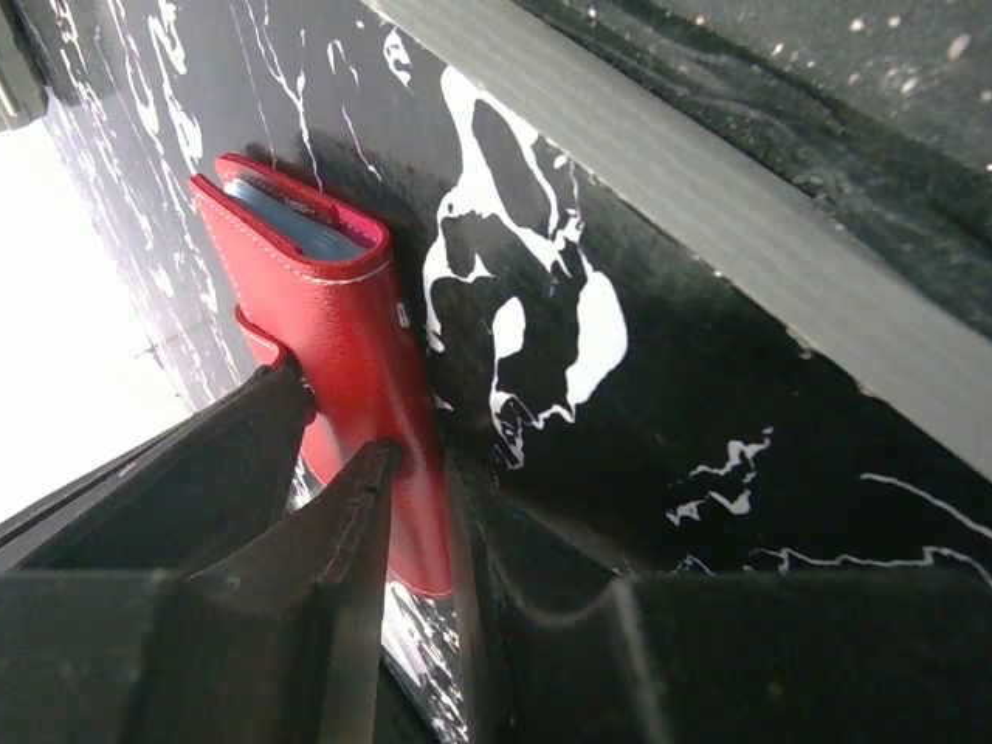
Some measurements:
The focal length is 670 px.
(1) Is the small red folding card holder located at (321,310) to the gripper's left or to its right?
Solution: left
